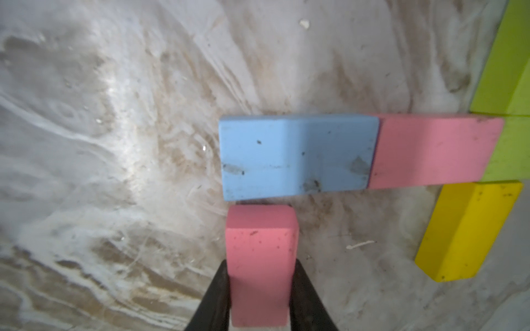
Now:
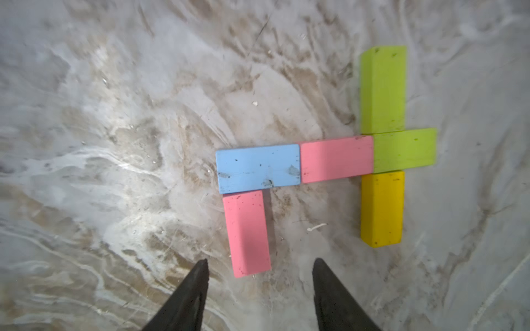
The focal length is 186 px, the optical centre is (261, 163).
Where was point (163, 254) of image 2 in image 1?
[126, 269]
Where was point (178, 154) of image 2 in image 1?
[146, 110]
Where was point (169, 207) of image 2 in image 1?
[132, 202]
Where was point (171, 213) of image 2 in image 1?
[137, 212]
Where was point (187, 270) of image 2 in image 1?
[164, 290]
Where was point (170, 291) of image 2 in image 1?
[139, 314]
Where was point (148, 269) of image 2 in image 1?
[103, 287]
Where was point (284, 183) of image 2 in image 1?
[339, 187]
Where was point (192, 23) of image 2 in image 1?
out of view
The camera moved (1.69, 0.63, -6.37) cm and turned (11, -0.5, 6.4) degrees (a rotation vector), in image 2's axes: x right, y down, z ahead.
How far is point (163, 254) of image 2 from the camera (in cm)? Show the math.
In image 1: (126, 269)
Lens distortion: small, but non-square pixels can throw off triangulation
Depth by eye ~ 14.4 cm
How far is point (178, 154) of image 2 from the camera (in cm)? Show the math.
In image 1: (146, 110)
Lens distortion: small
Without the rotation = (146, 110) rotated by (-11, 0.5, -6.4) degrees = (148, 160)
Parallax in x = 148 - 178 = -30 px
Pixels from centre = 148 - 261 = -113 px
Depth = (focal length * move right - pixels from centre * move ahead) / parallax = (186 * 1.69 - (-113) * (-6.37)) / (-30) = (314.34 - 719.81) / (-30) = -405.47 / (-30) = 13.5 cm
